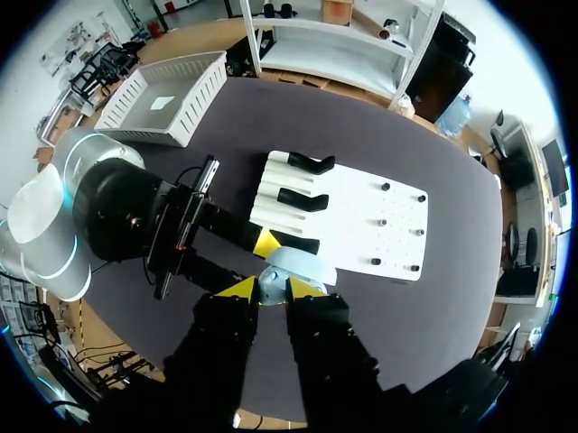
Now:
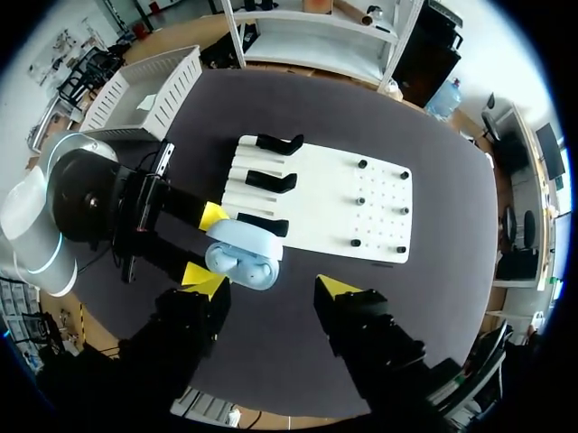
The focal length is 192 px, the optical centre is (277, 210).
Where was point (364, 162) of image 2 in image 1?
[387, 185]
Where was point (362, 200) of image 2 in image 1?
[384, 222]
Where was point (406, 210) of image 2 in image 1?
[422, 231]
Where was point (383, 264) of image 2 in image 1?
[398, 281]
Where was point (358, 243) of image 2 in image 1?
[378, 261]
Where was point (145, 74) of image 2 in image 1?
[166, 75]
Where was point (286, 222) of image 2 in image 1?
[317, 241]
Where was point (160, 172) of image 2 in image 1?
[204, 190]
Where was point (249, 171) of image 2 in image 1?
[281, 189]
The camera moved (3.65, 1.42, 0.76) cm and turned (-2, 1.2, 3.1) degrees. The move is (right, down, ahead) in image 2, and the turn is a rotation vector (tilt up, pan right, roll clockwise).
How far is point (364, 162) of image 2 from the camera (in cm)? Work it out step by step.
Same point in image 1: (387, 185)
Lens distortion: too large to triangulate
Depth ≈ 26.4 cm
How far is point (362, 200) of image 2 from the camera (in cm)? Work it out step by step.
Same point in image 1: (384, 222)
Lens distortion: too large to triangulate
Depth ≈ 25.5 cm
